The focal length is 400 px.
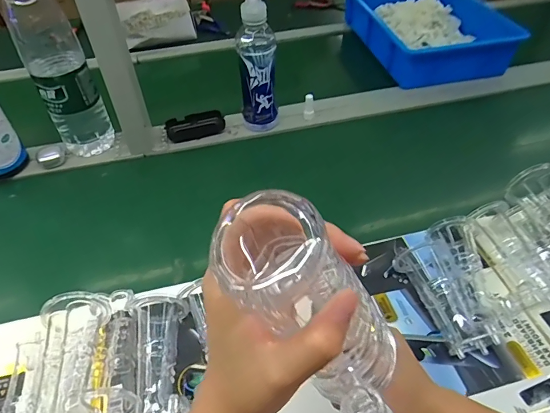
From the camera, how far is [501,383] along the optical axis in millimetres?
445

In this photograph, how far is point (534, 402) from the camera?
0.43 metres

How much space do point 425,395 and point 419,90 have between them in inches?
28.73

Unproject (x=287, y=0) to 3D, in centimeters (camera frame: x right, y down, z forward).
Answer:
(3.7, -60.0, 118.1)

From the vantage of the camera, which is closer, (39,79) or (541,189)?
(541,189)

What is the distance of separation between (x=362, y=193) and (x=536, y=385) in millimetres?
674

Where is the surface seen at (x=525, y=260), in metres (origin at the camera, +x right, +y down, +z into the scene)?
(0.314, 0.067, 0.509)

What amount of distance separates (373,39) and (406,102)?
0.21 metres

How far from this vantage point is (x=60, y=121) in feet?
2.29

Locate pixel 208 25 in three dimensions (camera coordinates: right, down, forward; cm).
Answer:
(-18.8, -51.3, 114.3)

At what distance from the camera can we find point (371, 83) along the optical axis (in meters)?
1.05

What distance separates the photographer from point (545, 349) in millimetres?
465

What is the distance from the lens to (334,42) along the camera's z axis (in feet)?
3.79

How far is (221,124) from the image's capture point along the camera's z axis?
2.545ft

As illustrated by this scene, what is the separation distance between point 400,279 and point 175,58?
78.3cm

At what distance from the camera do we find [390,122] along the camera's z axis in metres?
0.88

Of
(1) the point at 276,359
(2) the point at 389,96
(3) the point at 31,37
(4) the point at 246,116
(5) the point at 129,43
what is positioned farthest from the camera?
(5) the point at 129,43

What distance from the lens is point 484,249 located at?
54.9cm

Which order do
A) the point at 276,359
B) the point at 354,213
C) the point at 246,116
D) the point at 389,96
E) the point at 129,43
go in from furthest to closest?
the point at 354,213, the point at 129,43, the point at 389,96, the point at 246,116, the point at 276,359

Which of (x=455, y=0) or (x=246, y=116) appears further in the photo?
(x=455, y=0)

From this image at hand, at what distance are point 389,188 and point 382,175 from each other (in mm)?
44

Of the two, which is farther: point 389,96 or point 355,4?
point 355,4

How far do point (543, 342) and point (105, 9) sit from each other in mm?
701
